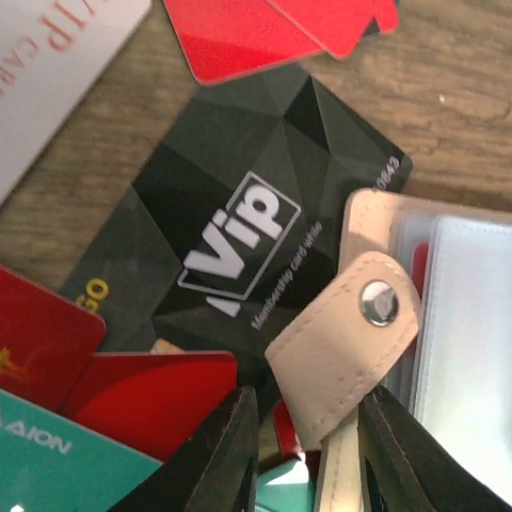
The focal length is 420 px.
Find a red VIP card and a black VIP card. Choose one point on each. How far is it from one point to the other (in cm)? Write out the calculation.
Red VIP card: pixel (336, 29), depth ≈ 9.9 cm
Black VIP card: pixel (218, 245), depth ≈ 9.4 cm
Offset across the image ≈ 5.9 cm
Depth offset = 9.9 - 9.4 = 0.5 cm
Distance = √(offset across the image² + depth offset²) = √(5.9² + 0.5²) = 5.9 cm
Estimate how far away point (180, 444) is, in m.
0.09
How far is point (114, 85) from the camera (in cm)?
8.6
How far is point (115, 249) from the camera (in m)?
0.09
